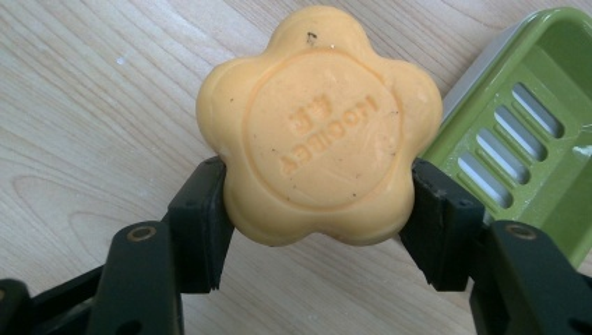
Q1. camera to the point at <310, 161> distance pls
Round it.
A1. Looks like 7 centimeters.

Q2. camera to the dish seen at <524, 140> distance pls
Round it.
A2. Looks like 17 centimeters.

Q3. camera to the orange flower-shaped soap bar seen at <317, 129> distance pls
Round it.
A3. Looks like 7 centimeters.

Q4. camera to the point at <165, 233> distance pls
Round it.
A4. Looks like 7 centimeters.

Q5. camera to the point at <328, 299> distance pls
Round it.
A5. Looks like 16 centimeters.

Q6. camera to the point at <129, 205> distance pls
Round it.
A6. Looks like 15 centimeters.

